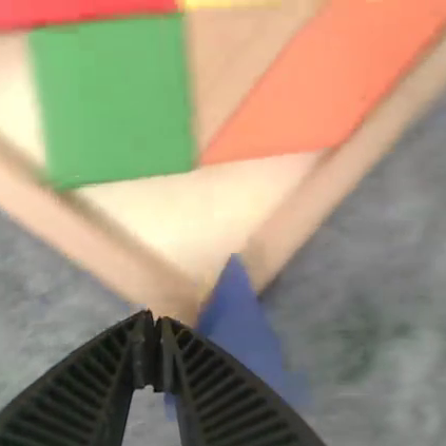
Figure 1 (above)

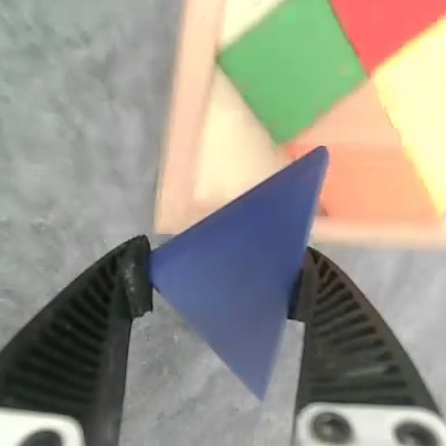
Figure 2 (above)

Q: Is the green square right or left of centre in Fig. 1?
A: left
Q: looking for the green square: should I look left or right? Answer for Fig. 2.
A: right
